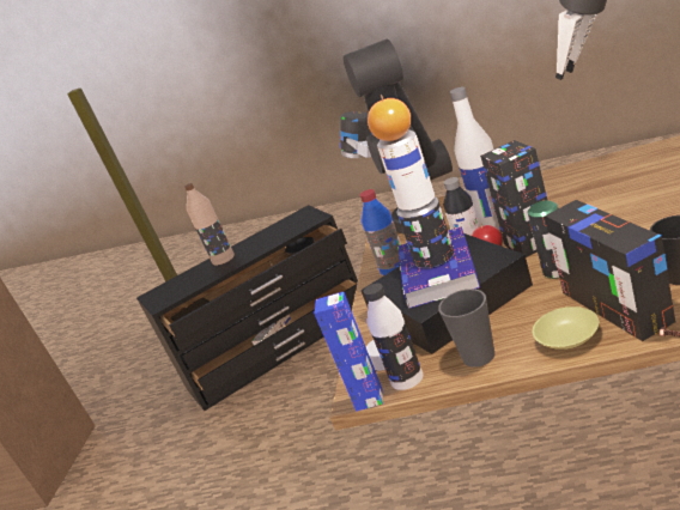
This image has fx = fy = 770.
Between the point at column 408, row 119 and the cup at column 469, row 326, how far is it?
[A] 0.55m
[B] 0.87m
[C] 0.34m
C

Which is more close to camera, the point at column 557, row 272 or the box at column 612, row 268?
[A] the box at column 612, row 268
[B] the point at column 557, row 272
A

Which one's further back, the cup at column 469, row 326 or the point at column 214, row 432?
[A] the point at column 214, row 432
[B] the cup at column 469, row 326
A

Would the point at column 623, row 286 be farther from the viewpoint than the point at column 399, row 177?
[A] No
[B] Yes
A

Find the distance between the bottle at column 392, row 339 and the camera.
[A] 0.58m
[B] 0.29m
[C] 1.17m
C

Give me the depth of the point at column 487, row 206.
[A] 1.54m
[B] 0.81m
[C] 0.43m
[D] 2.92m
A

